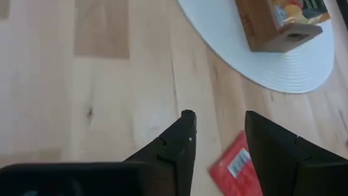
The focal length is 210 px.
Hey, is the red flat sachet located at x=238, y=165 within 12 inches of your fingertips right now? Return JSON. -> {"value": true}
